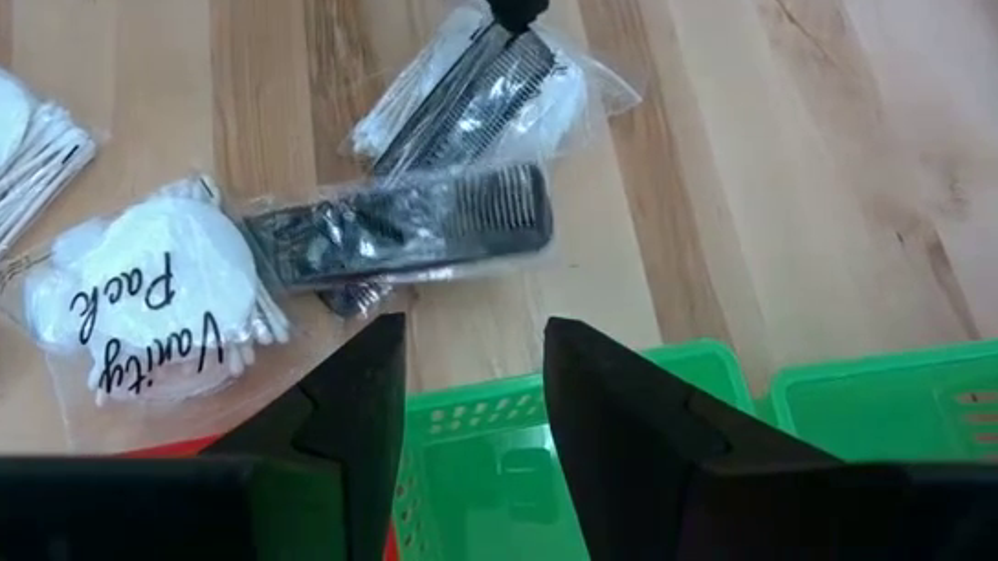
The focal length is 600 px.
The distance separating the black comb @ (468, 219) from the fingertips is 104 millimeters.
